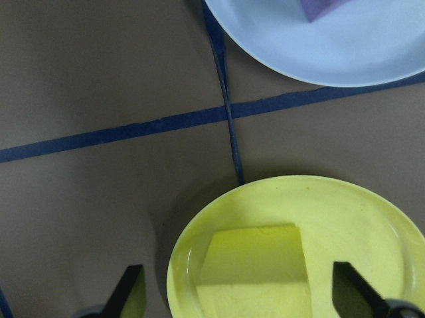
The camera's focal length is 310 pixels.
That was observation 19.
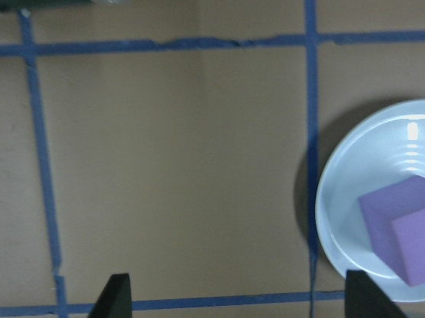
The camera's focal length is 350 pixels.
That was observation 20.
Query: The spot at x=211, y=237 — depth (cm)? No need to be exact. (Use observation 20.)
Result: 35 centimeters
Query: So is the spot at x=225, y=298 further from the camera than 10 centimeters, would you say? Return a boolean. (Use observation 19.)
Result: true
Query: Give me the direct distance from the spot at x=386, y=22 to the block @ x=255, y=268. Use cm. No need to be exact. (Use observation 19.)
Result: 17 centimeters
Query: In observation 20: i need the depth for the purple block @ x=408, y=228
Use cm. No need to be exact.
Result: 30 centimeters
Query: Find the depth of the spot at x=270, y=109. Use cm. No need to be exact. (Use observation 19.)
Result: 21 centimeters
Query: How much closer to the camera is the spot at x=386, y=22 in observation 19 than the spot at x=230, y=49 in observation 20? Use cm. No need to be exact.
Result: 13 centimeters
